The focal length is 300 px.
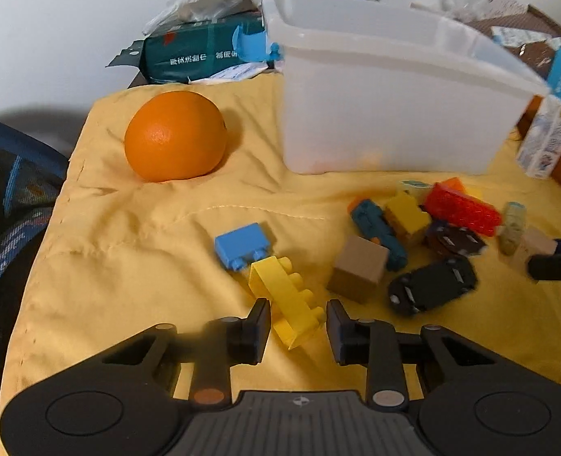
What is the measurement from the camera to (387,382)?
61mm

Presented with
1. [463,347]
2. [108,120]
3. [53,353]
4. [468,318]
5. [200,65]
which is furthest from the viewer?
[200,65]

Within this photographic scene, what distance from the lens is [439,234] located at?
8.06 inches

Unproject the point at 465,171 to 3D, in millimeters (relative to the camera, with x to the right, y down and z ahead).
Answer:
(204, -65, 288)

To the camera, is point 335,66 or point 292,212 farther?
point 292,212

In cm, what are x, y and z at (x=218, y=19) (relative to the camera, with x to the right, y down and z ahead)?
(-11.0, -35.3, 41.9)

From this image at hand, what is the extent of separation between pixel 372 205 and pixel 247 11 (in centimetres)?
47.2

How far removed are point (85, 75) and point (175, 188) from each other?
573mm

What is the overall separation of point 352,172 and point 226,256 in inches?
6.03

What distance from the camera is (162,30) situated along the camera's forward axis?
1.288ft

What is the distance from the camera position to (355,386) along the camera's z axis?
0.15 m

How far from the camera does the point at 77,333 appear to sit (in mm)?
152

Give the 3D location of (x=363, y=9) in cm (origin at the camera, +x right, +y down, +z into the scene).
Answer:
(9.2, -25.6, 27.7)

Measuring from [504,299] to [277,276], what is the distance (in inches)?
7.10

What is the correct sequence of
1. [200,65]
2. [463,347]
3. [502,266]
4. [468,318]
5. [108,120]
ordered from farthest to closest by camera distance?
[200,65] > [108,120] > [502,266] > [468,318] > [463,347]

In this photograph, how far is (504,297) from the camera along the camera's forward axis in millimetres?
187

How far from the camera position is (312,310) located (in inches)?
6.18

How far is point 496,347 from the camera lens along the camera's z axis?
159mm

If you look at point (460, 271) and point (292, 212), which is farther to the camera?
point (292, 212)

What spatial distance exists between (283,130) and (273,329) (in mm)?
166

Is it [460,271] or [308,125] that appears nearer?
[460,271]

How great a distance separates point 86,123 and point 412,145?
37.1 centimetres

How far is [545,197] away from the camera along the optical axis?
10.63 inches
